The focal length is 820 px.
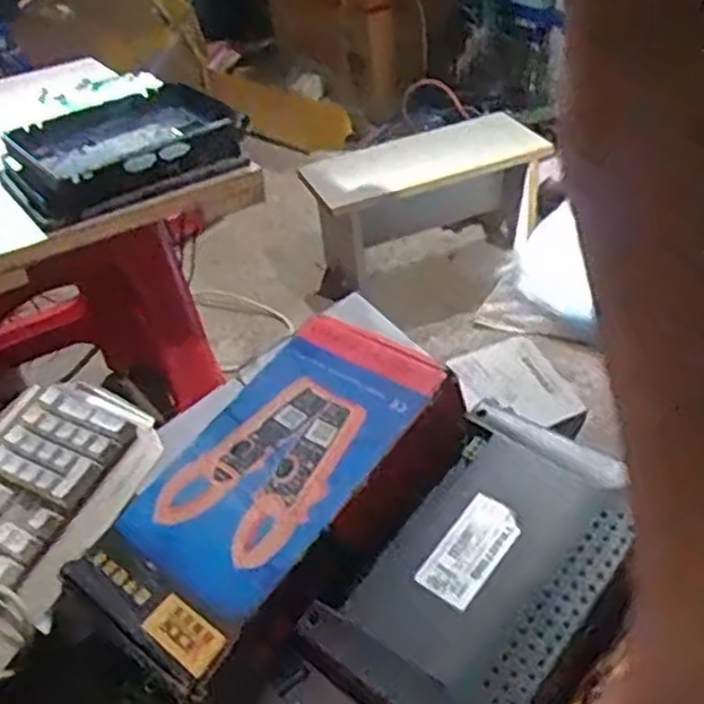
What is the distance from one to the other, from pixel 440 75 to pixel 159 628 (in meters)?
1.560

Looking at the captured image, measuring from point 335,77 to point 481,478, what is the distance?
1638mm

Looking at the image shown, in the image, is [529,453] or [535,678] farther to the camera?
[529,453]

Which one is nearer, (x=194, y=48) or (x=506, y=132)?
(x=506, y=132)

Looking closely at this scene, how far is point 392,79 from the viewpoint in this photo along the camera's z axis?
178.5 centimetres

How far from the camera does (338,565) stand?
0.489m

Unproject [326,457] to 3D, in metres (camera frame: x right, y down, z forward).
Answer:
(-0.016, 0.066, 0.517)

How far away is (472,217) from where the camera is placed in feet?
5.048

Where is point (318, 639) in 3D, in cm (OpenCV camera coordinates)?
(-1.9, 15.9, 45.7)

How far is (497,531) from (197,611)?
177mm

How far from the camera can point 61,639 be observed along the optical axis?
51.8 centimetres

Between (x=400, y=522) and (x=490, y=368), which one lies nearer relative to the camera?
(x=400, y=522)

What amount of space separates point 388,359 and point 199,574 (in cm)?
18.5

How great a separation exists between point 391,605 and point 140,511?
180 millimetres

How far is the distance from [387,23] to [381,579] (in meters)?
1.526

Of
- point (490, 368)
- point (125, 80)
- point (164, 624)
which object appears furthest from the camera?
point (125, 80)

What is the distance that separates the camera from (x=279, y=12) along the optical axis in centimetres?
202.7

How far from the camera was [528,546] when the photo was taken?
1.495 feet

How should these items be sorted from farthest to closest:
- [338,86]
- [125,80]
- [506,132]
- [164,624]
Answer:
[338,86], [506,132], [125,80], [164,624]

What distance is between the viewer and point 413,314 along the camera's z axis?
1501 mm

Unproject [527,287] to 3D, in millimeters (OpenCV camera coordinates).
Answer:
(280, -103, 1312)

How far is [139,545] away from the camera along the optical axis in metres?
0.510

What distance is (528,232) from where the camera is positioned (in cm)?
140.3
